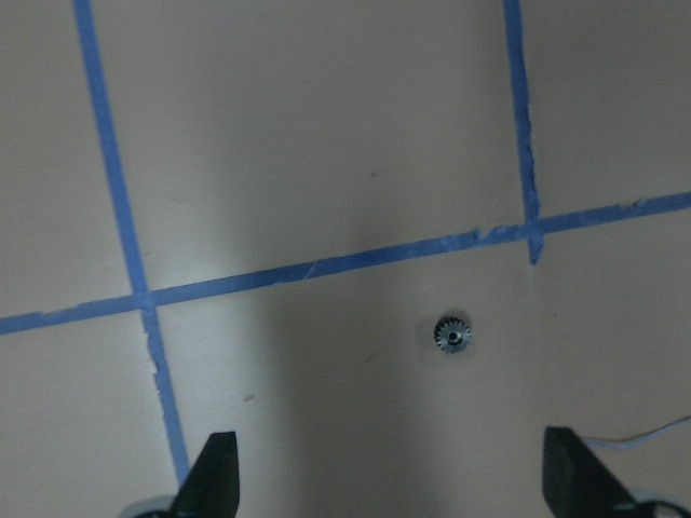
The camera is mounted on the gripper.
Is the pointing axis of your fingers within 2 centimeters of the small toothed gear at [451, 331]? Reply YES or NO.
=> NO
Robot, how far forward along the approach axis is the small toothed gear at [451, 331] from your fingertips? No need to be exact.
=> About 15 centimeters, forward only.
